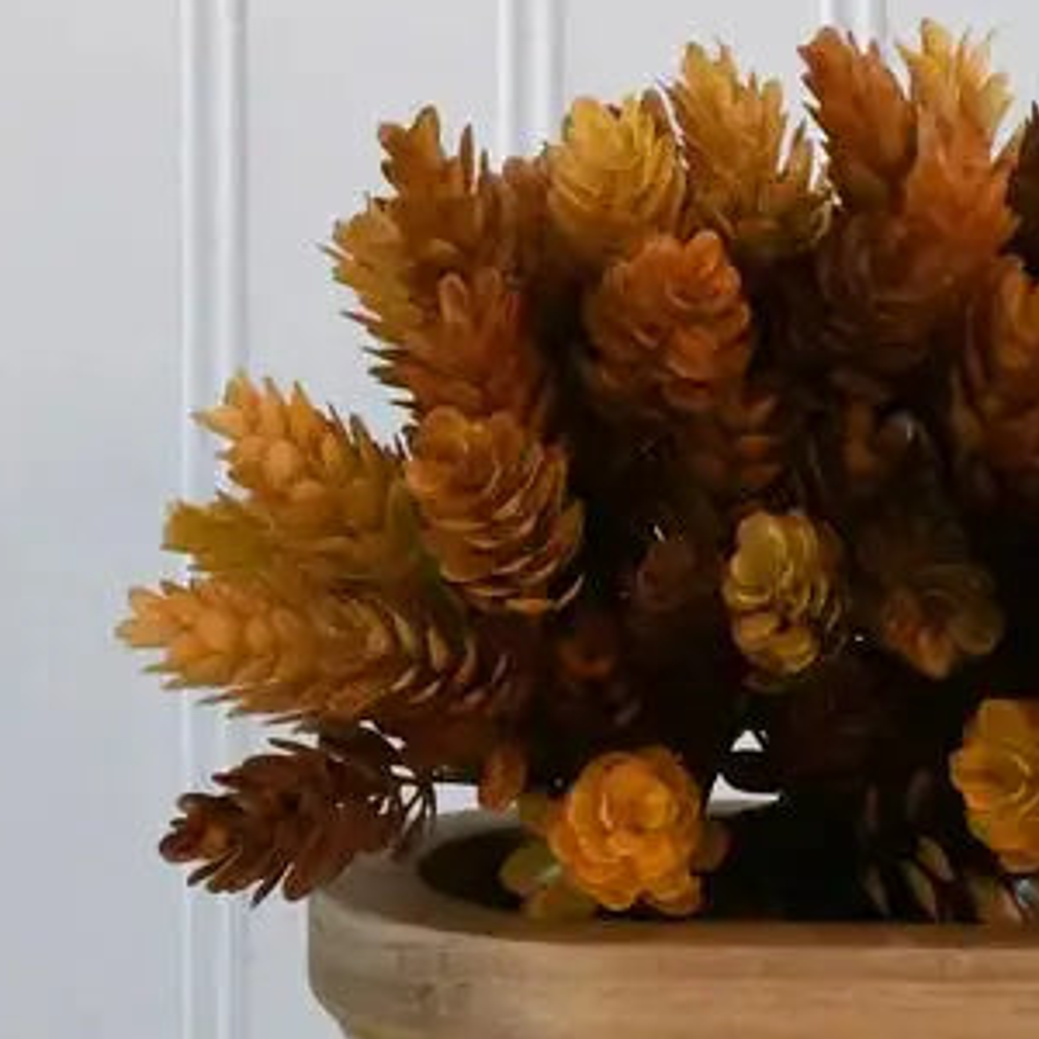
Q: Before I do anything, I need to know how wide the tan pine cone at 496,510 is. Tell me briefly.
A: Looks like 2.2 cm.
